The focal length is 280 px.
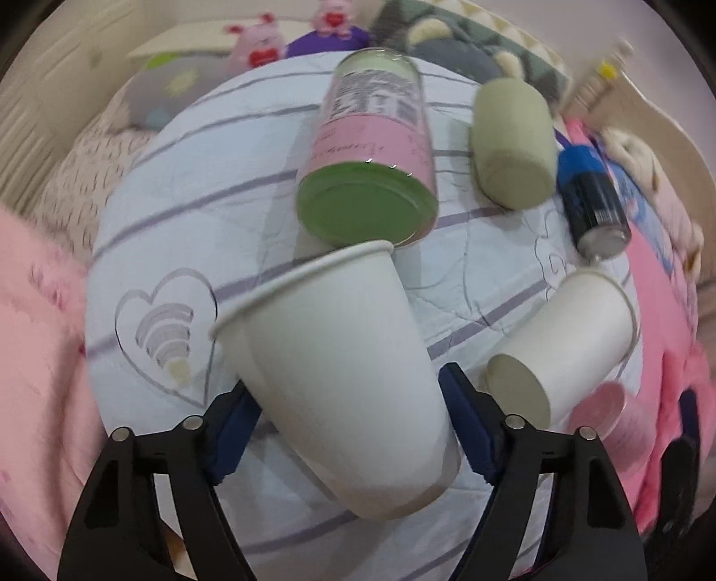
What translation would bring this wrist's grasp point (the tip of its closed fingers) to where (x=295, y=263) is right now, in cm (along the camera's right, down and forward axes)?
(-2.8, -5.1, 0.7)

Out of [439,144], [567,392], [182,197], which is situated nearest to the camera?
[567,392]

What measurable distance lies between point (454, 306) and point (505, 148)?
0.369ft

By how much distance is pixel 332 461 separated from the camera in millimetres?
76

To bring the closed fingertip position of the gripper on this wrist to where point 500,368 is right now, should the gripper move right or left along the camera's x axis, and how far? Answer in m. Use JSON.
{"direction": "right", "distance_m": 0.075}

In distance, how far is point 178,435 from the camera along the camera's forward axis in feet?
0.207

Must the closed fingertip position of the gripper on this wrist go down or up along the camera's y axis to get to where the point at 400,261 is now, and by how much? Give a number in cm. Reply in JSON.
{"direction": "up", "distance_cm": 5.3}

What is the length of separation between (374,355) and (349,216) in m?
0.066

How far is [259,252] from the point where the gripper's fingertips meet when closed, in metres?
0.073

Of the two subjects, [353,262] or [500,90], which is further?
[500,90]

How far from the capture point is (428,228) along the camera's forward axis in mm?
120

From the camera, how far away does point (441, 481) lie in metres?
0.080

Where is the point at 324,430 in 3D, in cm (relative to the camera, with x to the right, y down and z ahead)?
(-0.8, 4.0, 7.4)

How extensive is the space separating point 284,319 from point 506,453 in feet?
0.242

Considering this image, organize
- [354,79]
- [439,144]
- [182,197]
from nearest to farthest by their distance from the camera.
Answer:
[354,79] < [182,197] < [439,144]

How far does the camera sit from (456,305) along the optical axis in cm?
14.9

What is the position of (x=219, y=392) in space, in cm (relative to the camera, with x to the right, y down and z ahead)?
(-6.0, 4.5, 11.0)

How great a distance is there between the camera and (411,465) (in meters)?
0.075

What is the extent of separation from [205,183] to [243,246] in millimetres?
53

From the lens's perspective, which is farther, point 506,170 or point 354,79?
point 506,170

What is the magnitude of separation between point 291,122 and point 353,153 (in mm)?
114

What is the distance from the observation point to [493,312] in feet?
0.502

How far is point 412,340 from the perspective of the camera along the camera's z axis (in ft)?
0.282

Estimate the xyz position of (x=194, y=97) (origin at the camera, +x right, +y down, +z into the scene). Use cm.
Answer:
(-46.2, -57.9, 55.6)

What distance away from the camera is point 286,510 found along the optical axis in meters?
0.098

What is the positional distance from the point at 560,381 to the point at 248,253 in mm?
164

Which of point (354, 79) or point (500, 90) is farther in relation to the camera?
point (500, 90)
